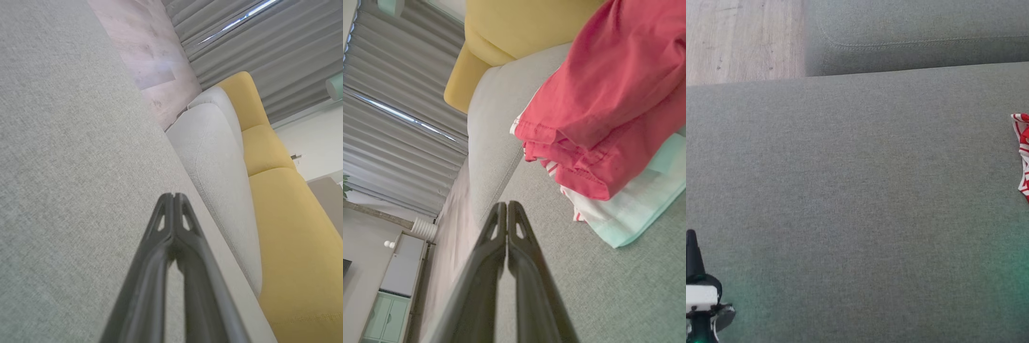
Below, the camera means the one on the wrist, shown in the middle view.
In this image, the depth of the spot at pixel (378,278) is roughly 98.7 inches.
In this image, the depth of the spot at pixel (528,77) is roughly 26.6 inches.
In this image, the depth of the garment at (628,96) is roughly 5.1 inches.
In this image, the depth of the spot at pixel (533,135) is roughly 7.7 inches.
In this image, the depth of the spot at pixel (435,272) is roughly 94.6 inches.
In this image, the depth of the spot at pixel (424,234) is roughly 126.7 inches.
